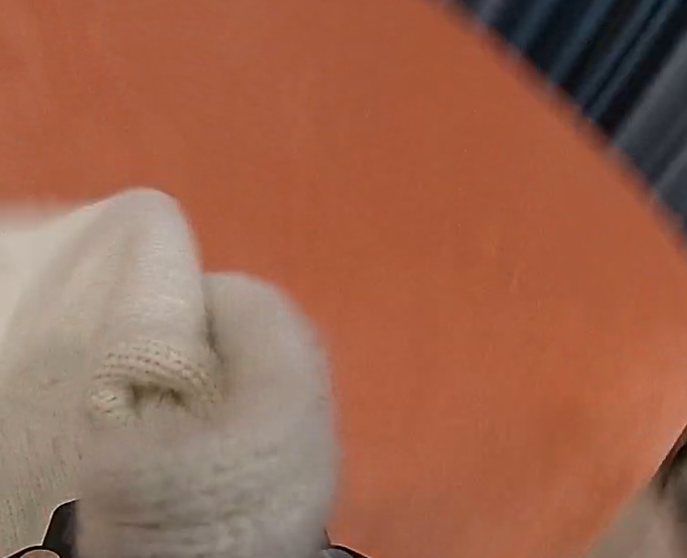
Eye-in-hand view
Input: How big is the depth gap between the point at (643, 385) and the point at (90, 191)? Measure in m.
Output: 0.176
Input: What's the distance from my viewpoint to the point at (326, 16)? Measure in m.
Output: 0.732
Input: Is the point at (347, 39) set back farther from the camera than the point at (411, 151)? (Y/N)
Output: Y
